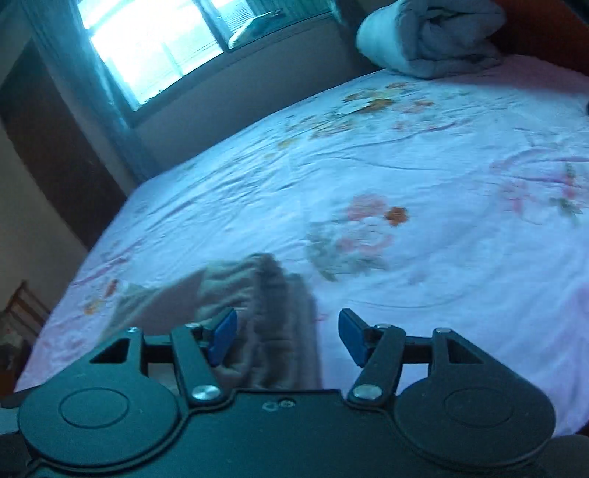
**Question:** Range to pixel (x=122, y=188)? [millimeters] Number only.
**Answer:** 1905

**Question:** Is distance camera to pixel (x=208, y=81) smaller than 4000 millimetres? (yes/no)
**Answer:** Yes

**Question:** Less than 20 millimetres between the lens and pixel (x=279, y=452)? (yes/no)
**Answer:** No

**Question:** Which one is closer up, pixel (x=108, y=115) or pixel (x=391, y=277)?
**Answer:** pixel (x=391, y=277)

